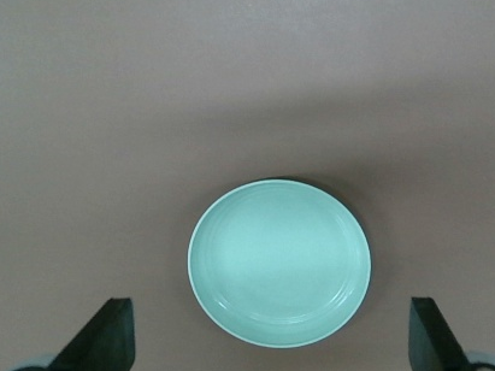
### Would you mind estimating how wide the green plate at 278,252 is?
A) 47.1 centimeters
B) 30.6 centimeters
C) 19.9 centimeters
C

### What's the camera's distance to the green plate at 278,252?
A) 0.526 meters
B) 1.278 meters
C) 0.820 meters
A

